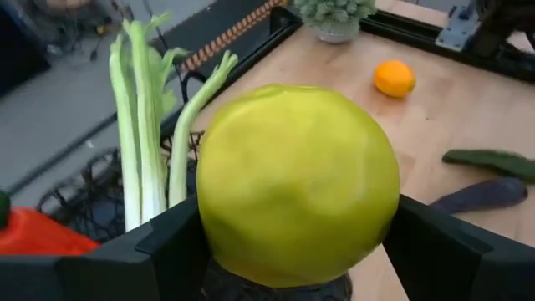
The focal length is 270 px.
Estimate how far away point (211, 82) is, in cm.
30.7
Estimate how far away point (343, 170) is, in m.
0.075
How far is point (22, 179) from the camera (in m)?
1.421
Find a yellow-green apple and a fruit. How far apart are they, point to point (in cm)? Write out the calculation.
Yellow-green apple: pixel (298, 184), depth: about 7.1 cm
Fruit: pixel (212, 208), depth: about 7.7 cm
Gap across the image: about 2.5 cm
Depth gap = 7.7 - 7.1 = 0.6 cm
Total distance = sqrt(gap across the image^2 + depth gap^2) = sqrt(2.5^2 + 0.6^2) = 2.6 cm
